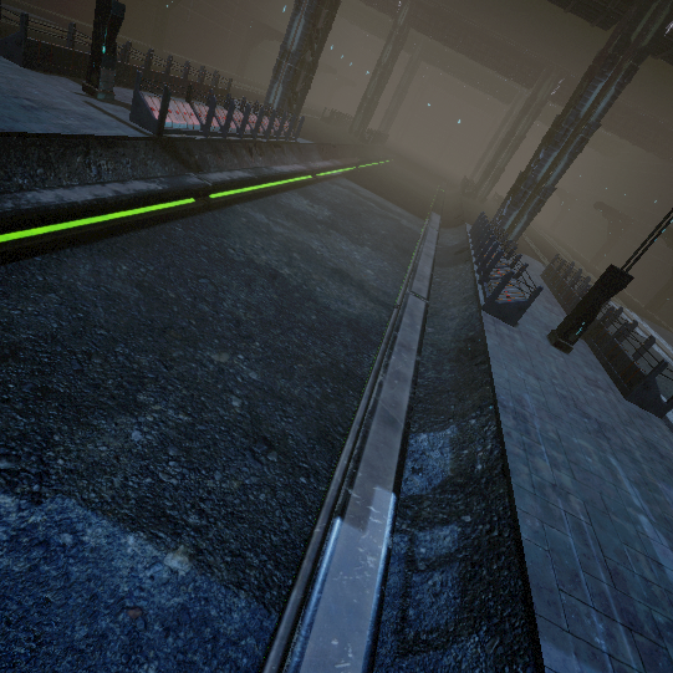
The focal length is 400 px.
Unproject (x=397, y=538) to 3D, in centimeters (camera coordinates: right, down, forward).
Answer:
(77, 250, 507)

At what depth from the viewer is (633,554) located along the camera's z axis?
514 cm

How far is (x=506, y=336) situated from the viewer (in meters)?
9.84

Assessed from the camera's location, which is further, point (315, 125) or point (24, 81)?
point (315, 125)

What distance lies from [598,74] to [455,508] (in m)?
19.7

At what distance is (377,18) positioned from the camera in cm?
4483

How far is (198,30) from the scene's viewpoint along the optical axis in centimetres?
3069

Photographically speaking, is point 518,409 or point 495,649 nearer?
point 495,649

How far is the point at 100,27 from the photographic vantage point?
33.9 ft

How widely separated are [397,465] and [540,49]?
37.1m

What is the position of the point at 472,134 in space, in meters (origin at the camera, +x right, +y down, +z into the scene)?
(23.87, -35.49, 67.72)

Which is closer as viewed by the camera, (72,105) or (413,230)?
(72,105)

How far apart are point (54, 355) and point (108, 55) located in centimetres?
1007

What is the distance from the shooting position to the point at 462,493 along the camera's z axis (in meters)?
5.59

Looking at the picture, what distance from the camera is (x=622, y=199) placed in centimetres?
3888

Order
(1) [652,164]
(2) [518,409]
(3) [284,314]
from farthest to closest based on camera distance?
(1) [652,164], (3) [284,314], (2) [518,409]

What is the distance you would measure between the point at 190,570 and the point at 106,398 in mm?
2336

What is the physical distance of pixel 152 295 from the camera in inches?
277

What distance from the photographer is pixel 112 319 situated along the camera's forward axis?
6177 mm

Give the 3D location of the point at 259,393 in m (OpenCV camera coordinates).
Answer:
(-1.18, 0.87, 6.22)

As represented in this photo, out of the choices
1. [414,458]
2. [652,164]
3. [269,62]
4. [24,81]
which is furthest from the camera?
[269,62]

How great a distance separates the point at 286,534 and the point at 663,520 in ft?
19.0

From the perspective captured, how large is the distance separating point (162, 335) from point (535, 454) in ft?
19.8
